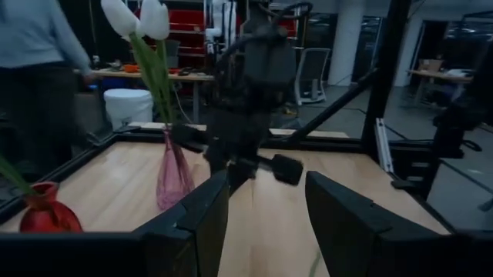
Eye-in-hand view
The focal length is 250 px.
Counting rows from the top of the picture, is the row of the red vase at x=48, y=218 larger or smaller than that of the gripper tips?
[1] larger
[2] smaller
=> [1]
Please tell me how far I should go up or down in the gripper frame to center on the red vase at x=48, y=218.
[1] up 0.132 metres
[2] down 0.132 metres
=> [2]
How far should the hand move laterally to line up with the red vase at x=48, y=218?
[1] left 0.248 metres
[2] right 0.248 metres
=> [1]
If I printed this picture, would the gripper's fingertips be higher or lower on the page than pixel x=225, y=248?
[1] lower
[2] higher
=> [2]
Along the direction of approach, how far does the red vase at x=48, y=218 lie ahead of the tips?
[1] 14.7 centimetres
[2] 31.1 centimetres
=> [1]
